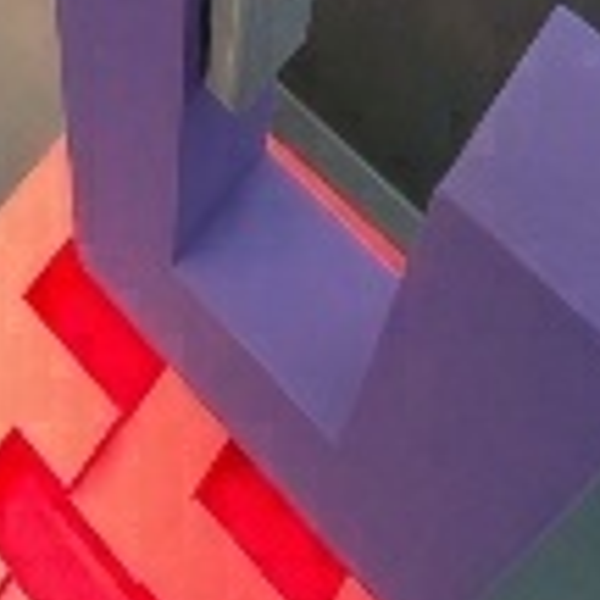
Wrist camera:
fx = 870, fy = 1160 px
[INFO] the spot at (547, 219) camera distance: 0.114 m
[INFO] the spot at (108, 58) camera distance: 0.149 m
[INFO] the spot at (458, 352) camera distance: 0.130 m
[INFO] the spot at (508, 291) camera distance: 0.116 m
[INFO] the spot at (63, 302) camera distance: 0.408 m
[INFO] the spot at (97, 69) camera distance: 0.153 m
